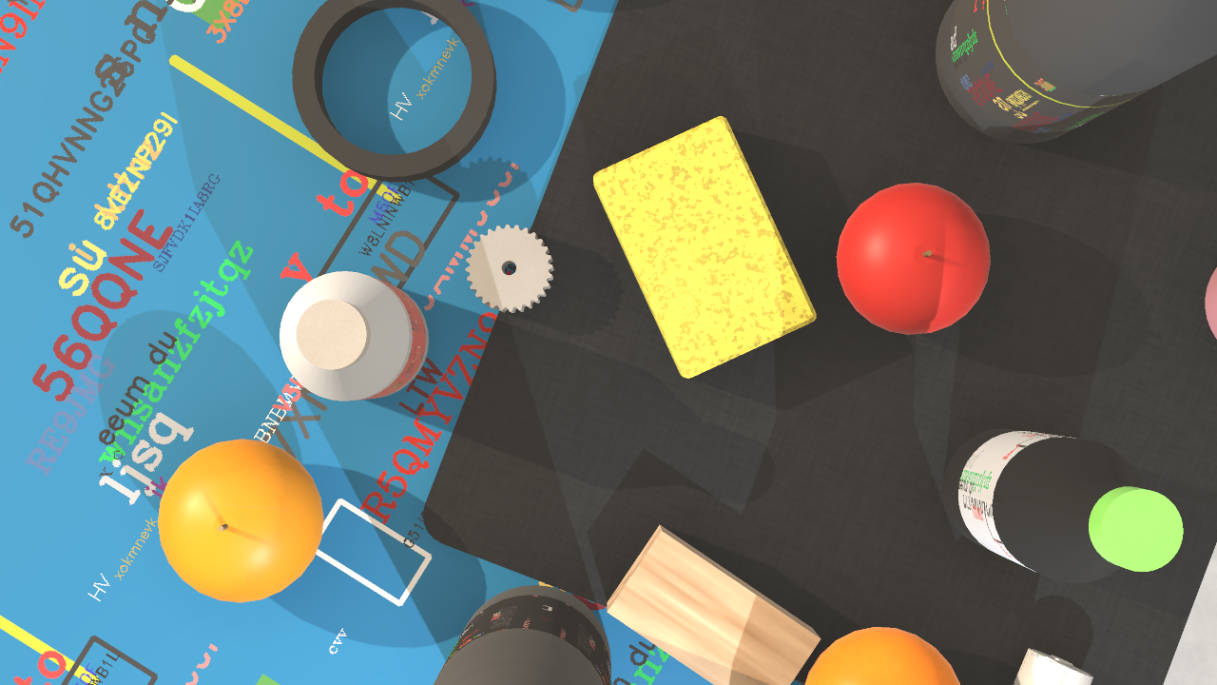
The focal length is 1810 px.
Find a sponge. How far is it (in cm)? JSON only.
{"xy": [704, 247], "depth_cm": 85.7}
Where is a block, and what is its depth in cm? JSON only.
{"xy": [709, 616], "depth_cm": 85.3}
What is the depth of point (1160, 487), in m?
0.890
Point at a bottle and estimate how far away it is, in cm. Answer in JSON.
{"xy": [353, 337], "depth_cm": 76.8}
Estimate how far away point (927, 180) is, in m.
0.892
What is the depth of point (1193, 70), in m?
0.893
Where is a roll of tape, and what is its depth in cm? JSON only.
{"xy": [397, 165], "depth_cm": 87.0}
